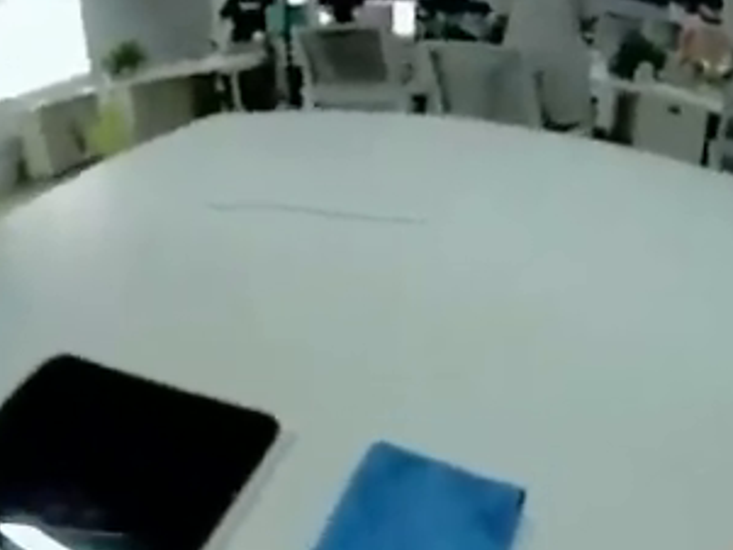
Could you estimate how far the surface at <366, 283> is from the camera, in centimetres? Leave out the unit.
45.3
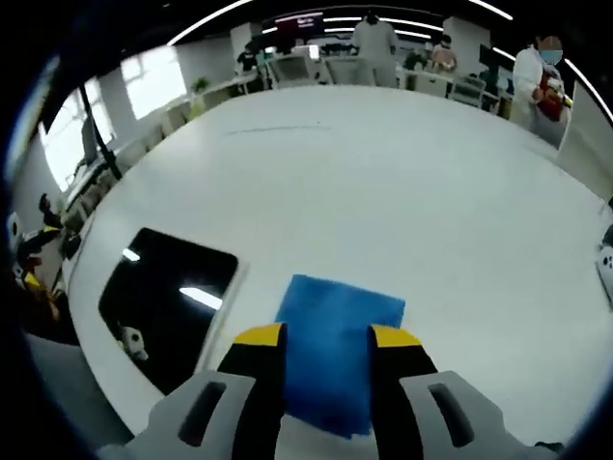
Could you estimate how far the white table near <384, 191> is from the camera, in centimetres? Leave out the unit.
22.8
